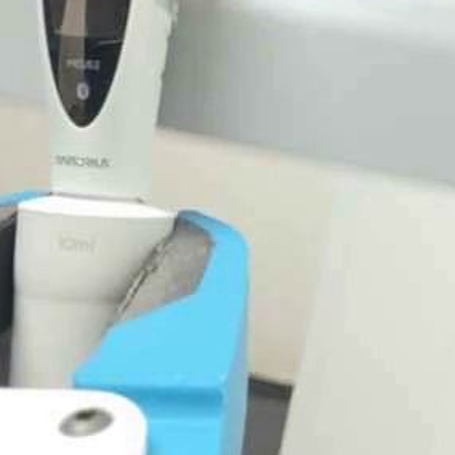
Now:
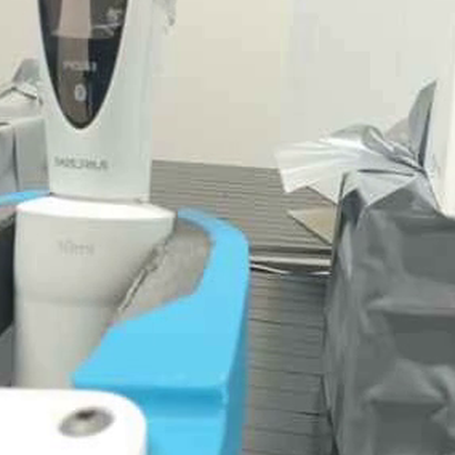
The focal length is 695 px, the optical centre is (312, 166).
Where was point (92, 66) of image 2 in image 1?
moved
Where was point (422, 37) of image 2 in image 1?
out of view
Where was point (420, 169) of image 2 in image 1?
out of view
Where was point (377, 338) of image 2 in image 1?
out of view
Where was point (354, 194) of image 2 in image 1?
out of view
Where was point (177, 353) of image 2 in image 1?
on the gripper
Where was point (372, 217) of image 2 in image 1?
out of view
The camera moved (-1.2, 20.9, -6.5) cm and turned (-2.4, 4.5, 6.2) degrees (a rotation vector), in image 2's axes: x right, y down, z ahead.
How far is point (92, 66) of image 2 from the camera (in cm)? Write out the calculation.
In image 1: it moved, so can't triangulate
Estimated depth ~ 11.5 cm
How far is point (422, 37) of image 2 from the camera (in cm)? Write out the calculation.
In image 1: out of view, so can't triangulate
Estimated depth ~ 40.7 cm
